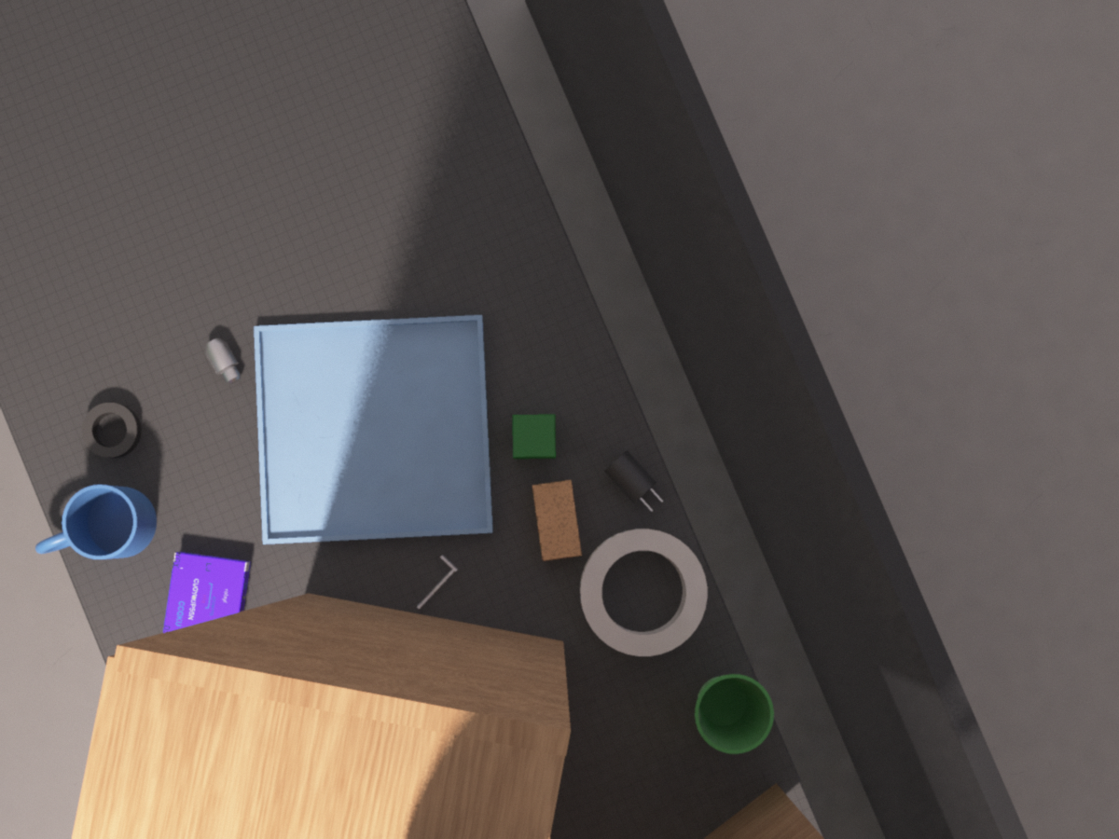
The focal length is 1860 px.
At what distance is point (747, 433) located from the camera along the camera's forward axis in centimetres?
216.5

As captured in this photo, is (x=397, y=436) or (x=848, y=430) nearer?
(x=848, y=430)

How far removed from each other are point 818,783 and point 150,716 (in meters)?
1.708

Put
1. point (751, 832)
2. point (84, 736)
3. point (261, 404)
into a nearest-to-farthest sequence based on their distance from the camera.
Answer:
point (751, 832), point (261, 404), point (84, 736)

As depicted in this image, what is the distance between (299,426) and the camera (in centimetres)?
172.1

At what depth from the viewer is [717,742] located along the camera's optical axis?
1619mm

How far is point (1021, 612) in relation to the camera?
2.552 m

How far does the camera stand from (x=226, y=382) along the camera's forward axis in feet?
5.614

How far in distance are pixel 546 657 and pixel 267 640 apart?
0.358 m

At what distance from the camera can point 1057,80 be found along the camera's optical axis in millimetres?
2595

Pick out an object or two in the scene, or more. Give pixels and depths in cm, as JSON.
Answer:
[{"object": "mug", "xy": [104, 523], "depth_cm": 171.4}, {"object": "block", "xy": [533, 436], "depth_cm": 168.5}]

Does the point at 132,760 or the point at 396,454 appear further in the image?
the point at 396,454

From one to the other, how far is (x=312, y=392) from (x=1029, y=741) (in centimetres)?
128.4

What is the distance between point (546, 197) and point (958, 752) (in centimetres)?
62.7

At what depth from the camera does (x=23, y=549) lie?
8.376ft

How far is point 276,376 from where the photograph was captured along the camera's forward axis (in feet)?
5.653

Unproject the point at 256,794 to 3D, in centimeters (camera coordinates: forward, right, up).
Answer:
(96.1, -15.6, -19.4)

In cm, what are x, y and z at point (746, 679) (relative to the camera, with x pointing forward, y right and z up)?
(160.5, 16.2, -22.4)
